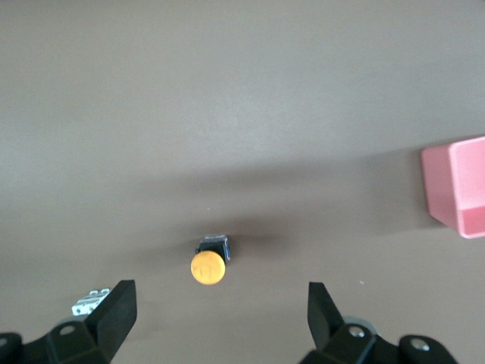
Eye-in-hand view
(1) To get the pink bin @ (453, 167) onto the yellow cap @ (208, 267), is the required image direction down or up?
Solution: Down.
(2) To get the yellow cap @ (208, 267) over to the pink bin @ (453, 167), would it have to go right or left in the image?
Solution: Right.
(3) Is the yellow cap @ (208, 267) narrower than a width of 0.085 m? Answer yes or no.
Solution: Yes.
